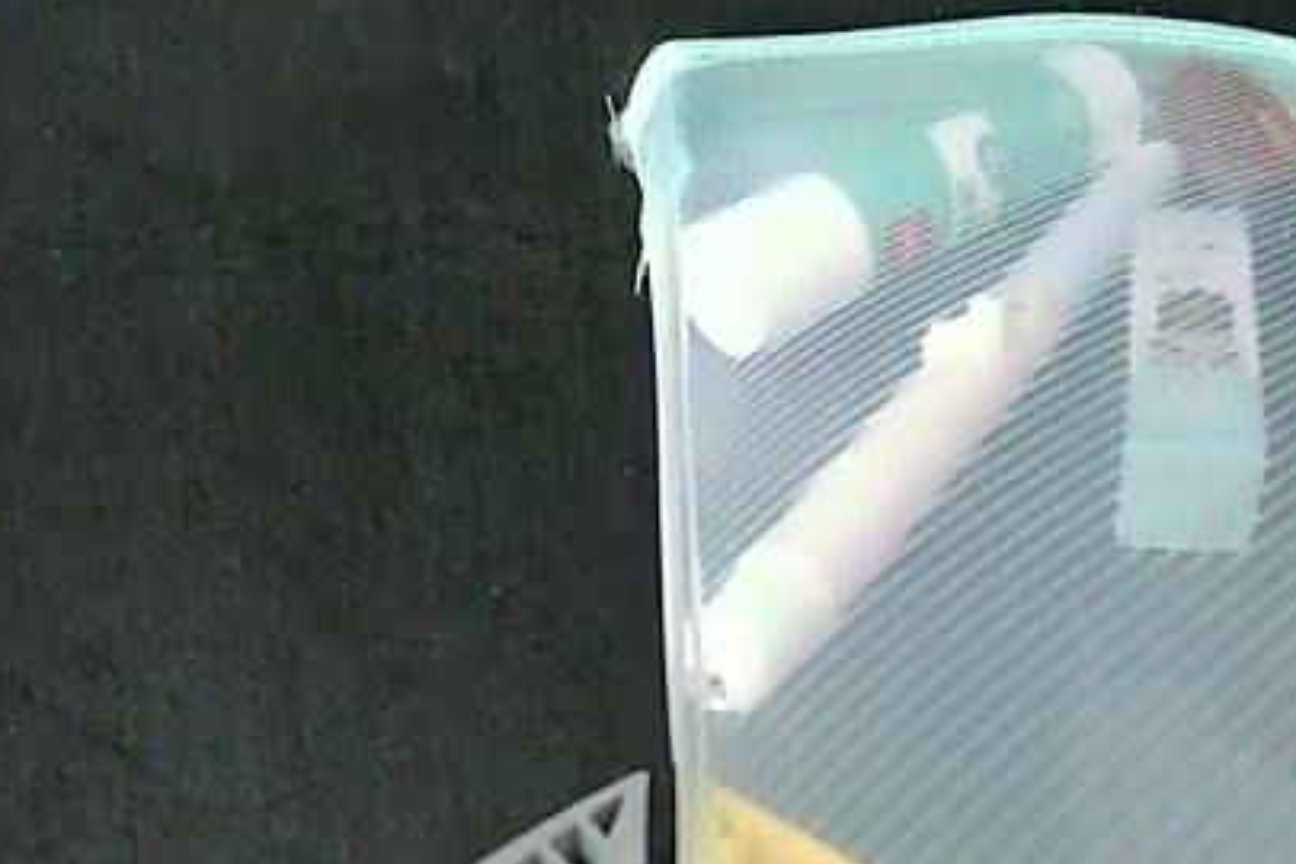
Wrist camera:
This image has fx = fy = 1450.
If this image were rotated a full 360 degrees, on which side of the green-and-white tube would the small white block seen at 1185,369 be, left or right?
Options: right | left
right
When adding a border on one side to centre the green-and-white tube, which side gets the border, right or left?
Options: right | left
right
